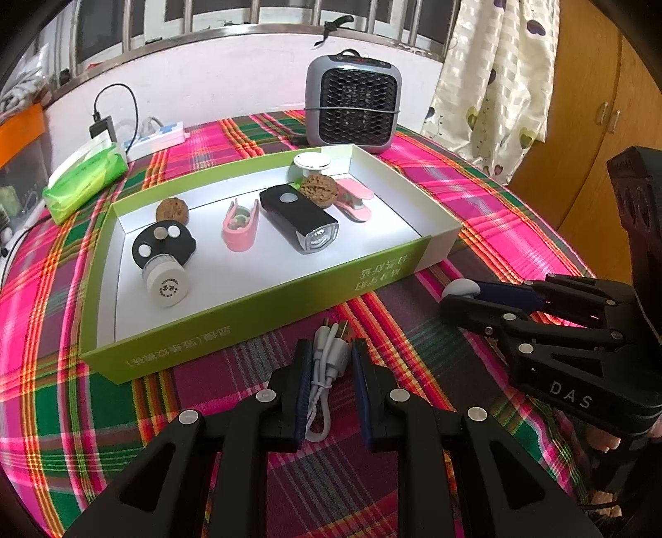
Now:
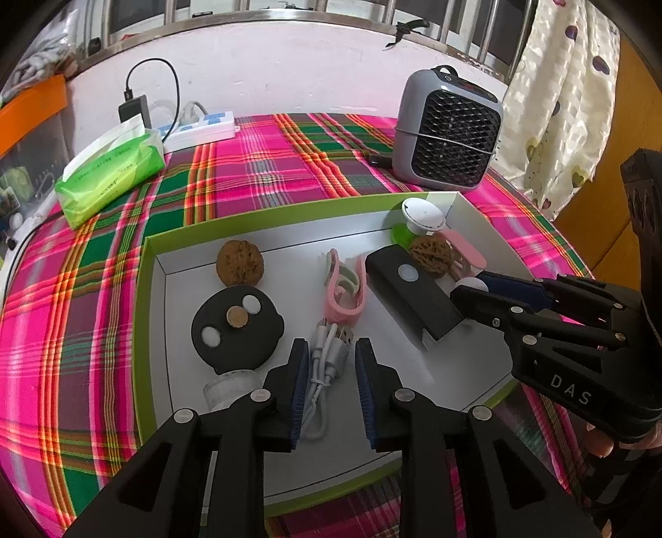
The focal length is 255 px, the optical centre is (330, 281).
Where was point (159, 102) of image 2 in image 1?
[123, 121]
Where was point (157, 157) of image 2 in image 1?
[122, 162]
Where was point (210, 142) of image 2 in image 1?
[164, 148]
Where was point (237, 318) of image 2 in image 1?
[160, 234]
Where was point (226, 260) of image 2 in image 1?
[161, 209]
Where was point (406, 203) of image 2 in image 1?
[300, 155]
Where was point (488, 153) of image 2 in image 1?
[390, 113]
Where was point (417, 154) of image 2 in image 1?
[322, 125]
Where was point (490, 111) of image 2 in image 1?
[385, 76]
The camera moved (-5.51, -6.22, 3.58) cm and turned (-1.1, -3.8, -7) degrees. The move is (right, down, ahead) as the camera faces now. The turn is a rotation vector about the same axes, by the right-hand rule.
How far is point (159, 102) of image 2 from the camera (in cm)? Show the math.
In image 1: (123, 121)
Lens distortion: too large to triangulate
Depth by eye ≈ 30.1 cm
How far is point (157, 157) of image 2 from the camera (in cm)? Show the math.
In image 1: (122, 162)
Lens distortion: too large to triangulate
Depth by eye ≈ 20.3 cm
